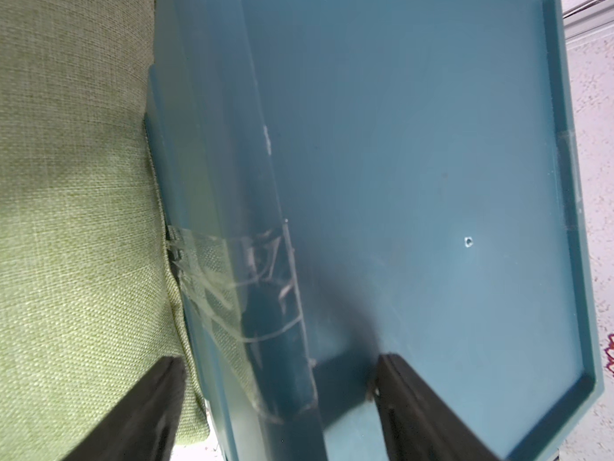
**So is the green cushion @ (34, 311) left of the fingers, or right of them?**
left

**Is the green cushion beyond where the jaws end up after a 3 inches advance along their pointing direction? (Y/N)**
N

